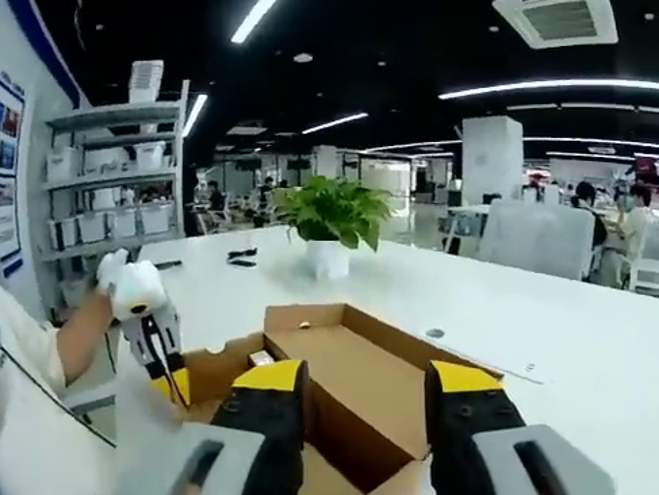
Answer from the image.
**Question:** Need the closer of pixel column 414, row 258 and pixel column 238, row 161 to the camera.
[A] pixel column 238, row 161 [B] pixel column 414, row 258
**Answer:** [B]

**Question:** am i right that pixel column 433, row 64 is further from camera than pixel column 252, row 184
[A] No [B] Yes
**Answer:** [A]

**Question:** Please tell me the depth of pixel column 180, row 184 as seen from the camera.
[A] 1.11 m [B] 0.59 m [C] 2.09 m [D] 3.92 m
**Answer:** [C]

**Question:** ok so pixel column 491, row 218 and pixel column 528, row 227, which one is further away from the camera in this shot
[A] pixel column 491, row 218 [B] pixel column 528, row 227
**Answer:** [A]

